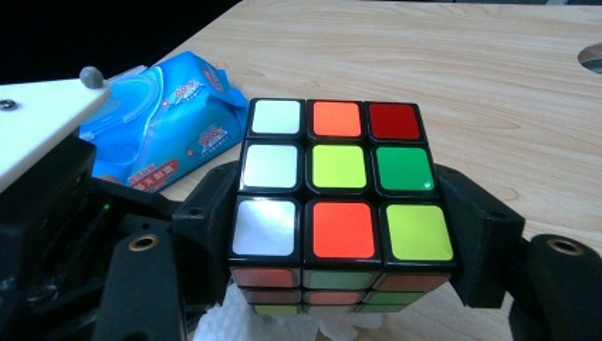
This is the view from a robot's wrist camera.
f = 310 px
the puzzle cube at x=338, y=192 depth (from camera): 0.08 metres.
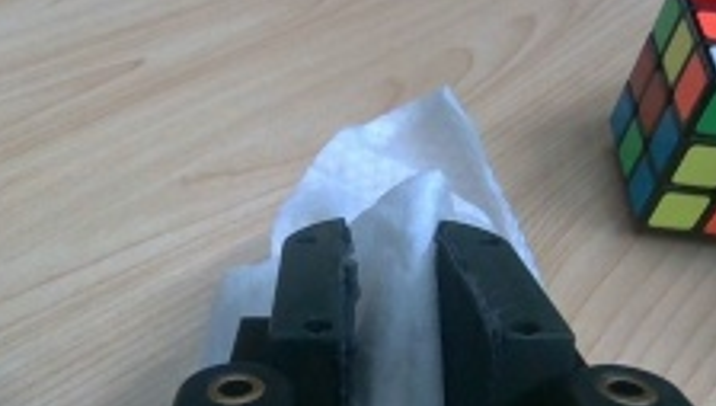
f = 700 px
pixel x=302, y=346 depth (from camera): 0.07 metres.
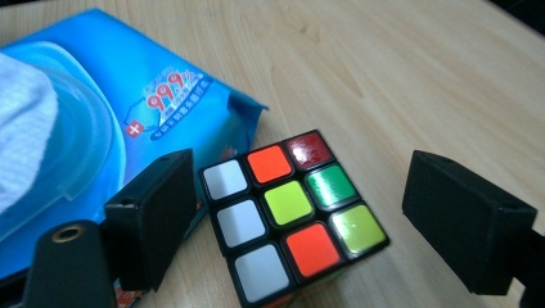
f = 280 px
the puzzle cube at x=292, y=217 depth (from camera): 0.10 metres.
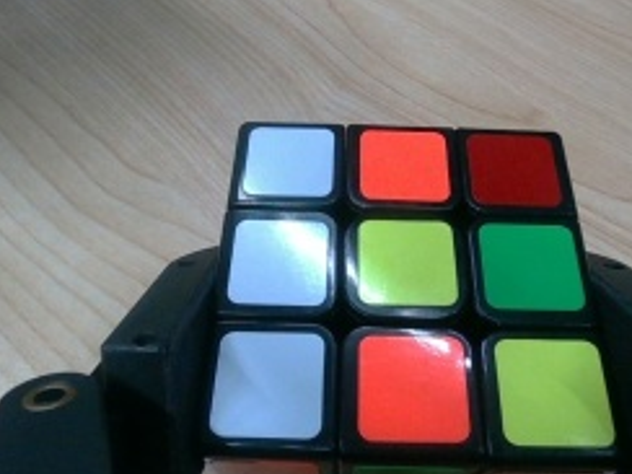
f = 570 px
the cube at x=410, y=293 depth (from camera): 0.07 metres.
